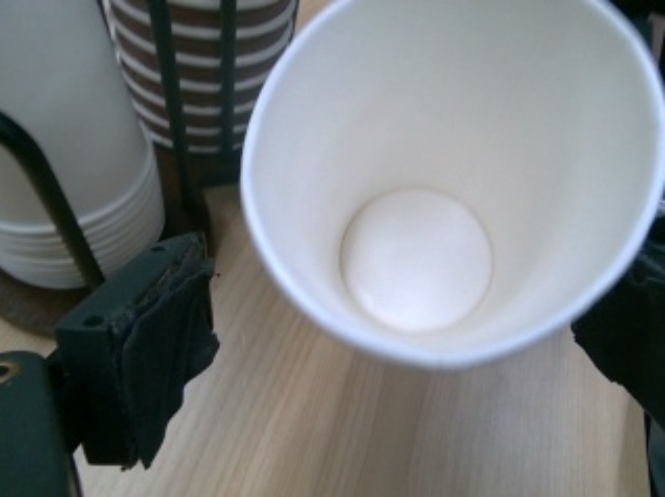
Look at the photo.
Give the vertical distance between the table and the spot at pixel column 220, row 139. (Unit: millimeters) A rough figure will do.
28 mm
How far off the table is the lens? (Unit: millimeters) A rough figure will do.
205 mm
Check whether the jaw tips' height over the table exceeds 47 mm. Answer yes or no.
Yes
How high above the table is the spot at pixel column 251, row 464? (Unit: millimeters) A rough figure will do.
0 mm
